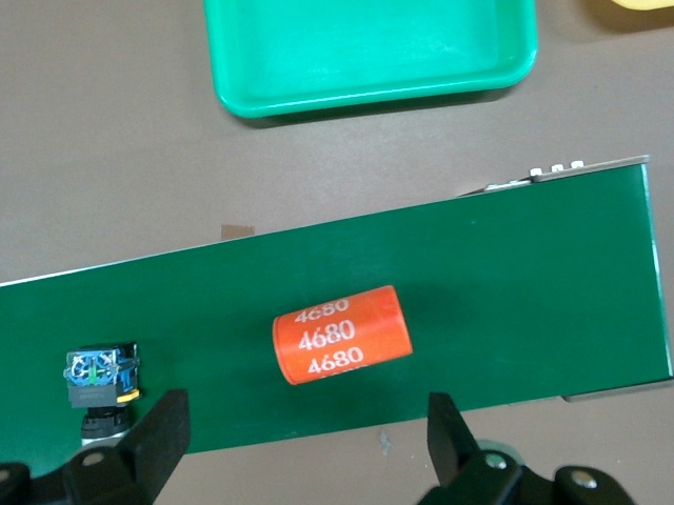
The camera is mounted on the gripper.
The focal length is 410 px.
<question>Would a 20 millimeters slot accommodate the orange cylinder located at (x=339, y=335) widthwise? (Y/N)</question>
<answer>N.</answer>
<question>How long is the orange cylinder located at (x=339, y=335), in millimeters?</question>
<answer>66 millimeters, roughly.</answer>
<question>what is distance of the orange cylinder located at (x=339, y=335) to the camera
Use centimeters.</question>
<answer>20.3 centimeters, roughly.</answer>
